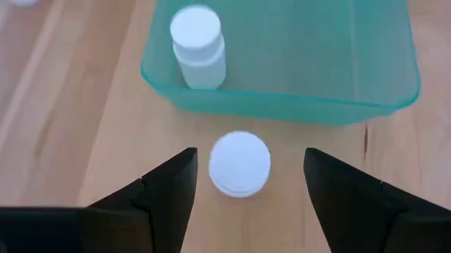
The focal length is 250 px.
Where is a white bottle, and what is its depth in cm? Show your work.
Pixel: (195, 25)
Endpoints: (174, 51), (224, 43)
Apparent size = √((224 - 174)² + (51 - 43)²) = 51 px
Actual size ≈ 3.8 cm
Distance from the camera = focal length · actual size / apparent size = 250 · 3.8 / 51 = 18.6 cm
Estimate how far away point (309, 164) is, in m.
0.10
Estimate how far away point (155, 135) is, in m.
0.23
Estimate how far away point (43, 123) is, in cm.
23.6
